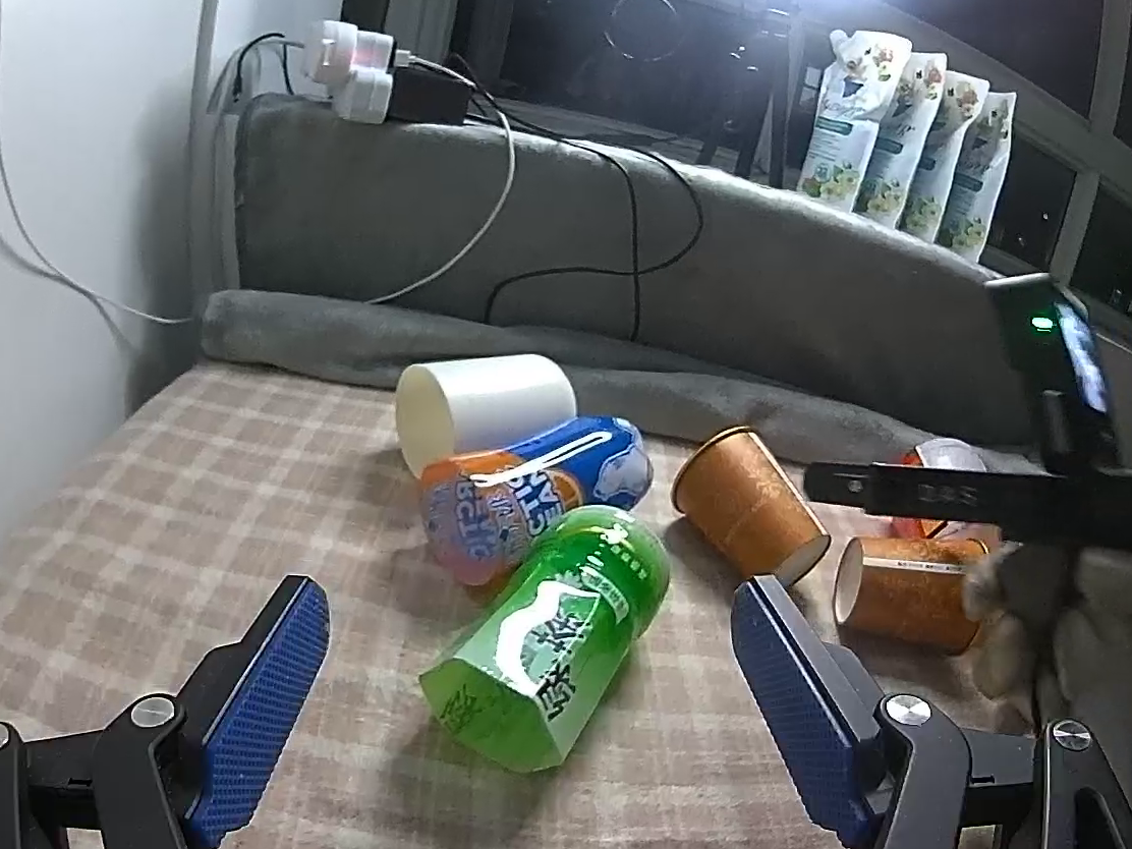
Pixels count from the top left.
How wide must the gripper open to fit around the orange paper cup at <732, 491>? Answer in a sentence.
The physical width of the orange paper cup at <732, 491> comes out to 5.7cm.

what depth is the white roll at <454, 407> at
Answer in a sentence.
The range from the camera to the white roll at <454, 407> is 33.8cm.

